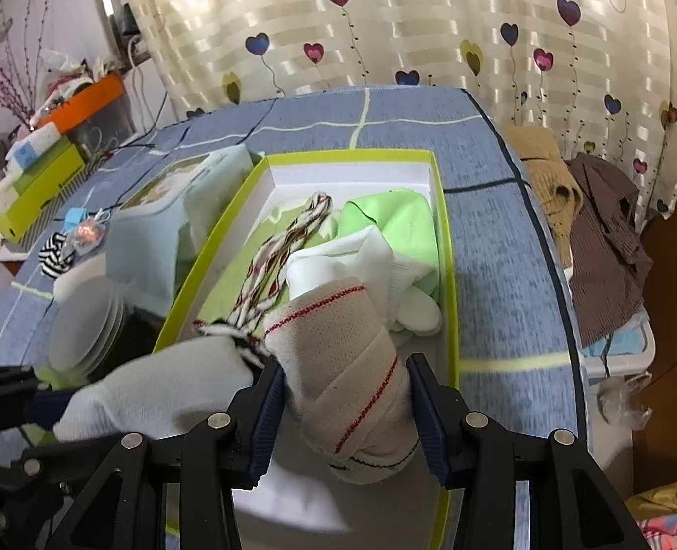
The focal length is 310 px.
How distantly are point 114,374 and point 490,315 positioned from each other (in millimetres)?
188

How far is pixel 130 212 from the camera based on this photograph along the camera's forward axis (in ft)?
0.568

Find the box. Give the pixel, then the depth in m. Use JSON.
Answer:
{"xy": [350, 157], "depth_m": 0.252}

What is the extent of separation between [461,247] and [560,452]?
0.163m

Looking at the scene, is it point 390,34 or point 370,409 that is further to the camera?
point 390,34

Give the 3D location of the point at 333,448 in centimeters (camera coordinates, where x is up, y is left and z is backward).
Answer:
(-5.9, 0.2, -9.2)

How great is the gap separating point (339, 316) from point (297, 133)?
0.340 meters

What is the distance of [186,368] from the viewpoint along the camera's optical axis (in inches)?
4.16

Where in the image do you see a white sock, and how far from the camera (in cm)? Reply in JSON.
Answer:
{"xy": [345, 263], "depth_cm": 13.1}

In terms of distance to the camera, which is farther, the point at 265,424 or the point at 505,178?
the point at 505,178

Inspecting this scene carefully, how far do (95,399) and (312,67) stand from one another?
2.044 ft

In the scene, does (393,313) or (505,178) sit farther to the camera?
(505,178)

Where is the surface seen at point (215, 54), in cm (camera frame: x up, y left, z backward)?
(44.8, 25.1, -46.3)

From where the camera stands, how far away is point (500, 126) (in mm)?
473

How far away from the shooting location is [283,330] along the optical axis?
0.335 ft

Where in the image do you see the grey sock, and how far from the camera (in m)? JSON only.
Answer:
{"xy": [162, 392], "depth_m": 0.092}

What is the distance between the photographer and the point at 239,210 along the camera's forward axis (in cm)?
22.8

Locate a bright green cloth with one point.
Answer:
(389, 224)

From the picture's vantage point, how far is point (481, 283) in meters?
0.177

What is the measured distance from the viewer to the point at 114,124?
61.4 centimetres

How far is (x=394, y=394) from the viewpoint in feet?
0.317
